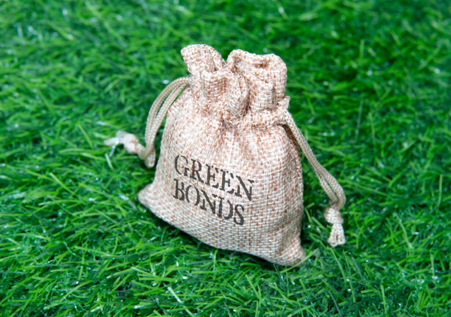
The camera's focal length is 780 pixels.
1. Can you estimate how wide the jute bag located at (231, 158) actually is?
77 millimeters
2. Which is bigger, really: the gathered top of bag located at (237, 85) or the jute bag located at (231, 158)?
the jute bag
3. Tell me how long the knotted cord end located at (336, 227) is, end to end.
19 millimeters
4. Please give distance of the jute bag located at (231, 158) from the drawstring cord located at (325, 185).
54 millimeters
